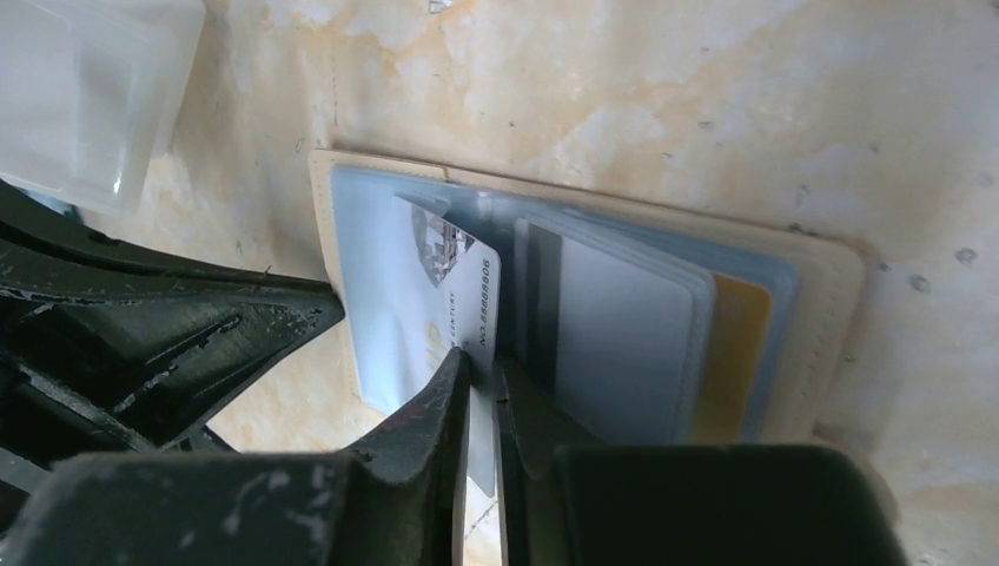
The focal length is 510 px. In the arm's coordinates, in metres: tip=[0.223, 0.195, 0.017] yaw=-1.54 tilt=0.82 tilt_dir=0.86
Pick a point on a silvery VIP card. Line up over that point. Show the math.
Silvery VIP card: pixel (445, 262)
Where the gripper would land: (486, 356)
Offset right in the image: about -0.010 m
Offset up in the image: about 0.028 m
Image right, in the arm's axes = (cos(yaw), sin(yaw)) = (cos(-1.54), sin(-1.54)) = (0.031, -1.000)
Image up, in the arm's axes = (-sin(yaw), cos(yaw)) = (1.000, 0.031)
Move = offset right * image right + offset up * image up = -0.010 * (0.031, -1.000) + 0.028 * (1.000, 0.031) = (0.028, 0.011) m
Target = tip + move = (0.223, 0.195) + (0.028, 0.011) = (0.251, 0.206) m
Length of the move = sqrt(0.028^2 + 0.011^2) = 0.030 m
Lined up before moving (within 0.02 m)? 0.030 >= 0.02, so no
